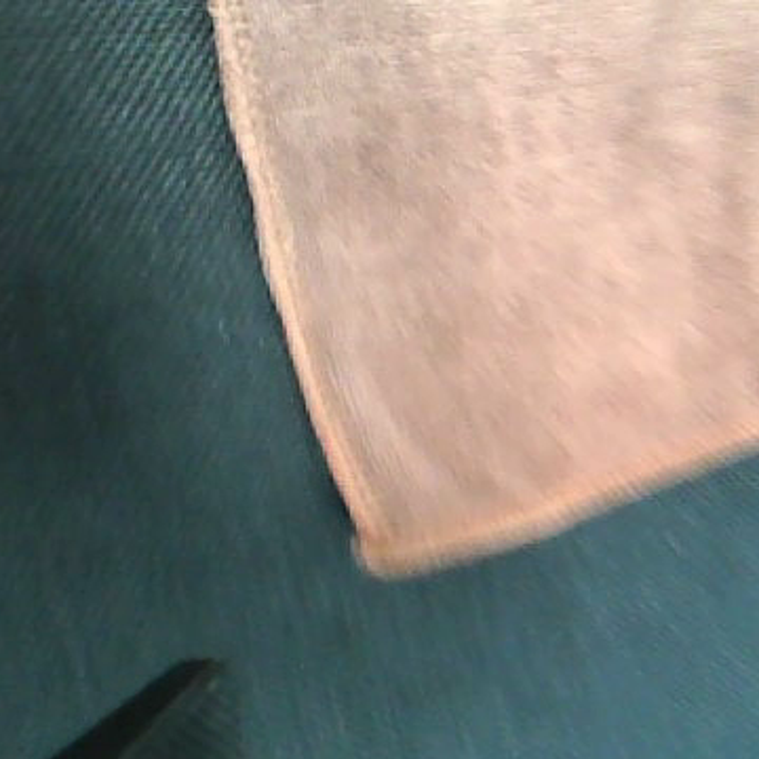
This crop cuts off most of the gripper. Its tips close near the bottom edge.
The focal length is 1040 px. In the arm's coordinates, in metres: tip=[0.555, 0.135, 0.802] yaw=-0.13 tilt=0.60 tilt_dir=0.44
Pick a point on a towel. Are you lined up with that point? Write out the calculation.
Towel: pixel (709, 235)
Where the gripper would land if it went straight down: (313, 616)
Error right in the picture ≈ 0.097 m
Error up in the picture ≈ 0.077 m
Picture right, in the arm's axes = (cos(yaw), sin(yaw)) = (cos(-0.13), sin(-0.13)) = (0.992, -0.130)
Picture up, in the arm's axes = (-sin(yaw), cos(yaw)) = (0.130, 0.992)
Move = error right × picture right + error up × picture up = 0.097 × (0.992, -0.130) + 0.077 × (0.130, 0.992) = (0.106, 0.064) m
Goal = tip + move = (0.555, 0.135) + (0.106, 0.064) = (0.661, 0.199) m
Length of the move = √(0.106² + 0.064²) = 0.124 m
Lined up (within 0.02 m)? 0.124 ≥ 0.02, so no
